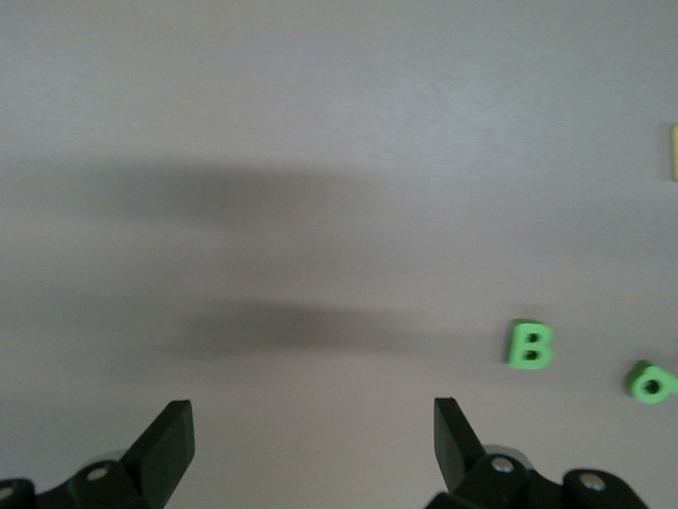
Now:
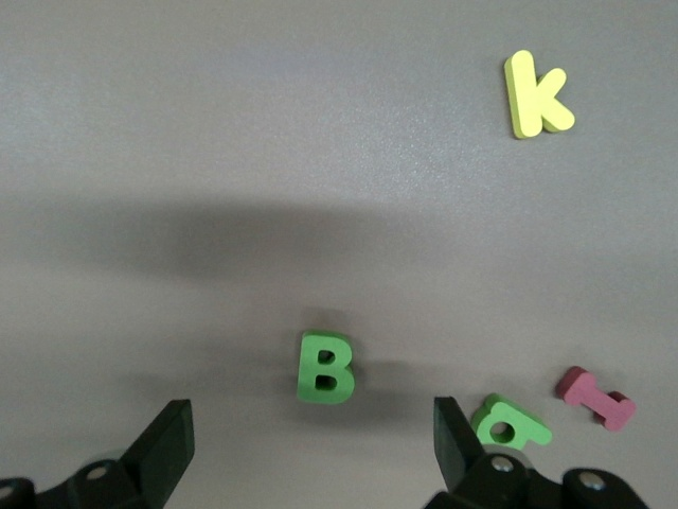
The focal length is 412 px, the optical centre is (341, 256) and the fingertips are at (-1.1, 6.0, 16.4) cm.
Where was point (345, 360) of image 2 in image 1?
[546, 338]
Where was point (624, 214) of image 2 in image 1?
out of view
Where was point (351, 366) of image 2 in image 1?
[550, 342]
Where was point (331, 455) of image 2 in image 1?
[525, 404]
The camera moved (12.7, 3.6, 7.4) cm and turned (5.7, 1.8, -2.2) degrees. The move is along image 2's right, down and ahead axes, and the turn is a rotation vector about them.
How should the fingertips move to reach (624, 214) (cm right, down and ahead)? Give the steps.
Same point in image 1: out of view, so can't triangulate
Depth by eye ≈ 17.8 cm
Right of the camera ≈ 12.4 cm
Down from the camera ≈ -1.8 cm
Offset = (right, down, depth) - fingertips = (12.4, -1.8, 17.8) - (-1.1, 6.0, 16.4) = (13.5, -7.8, 1.4) cm
Between the fingers? no
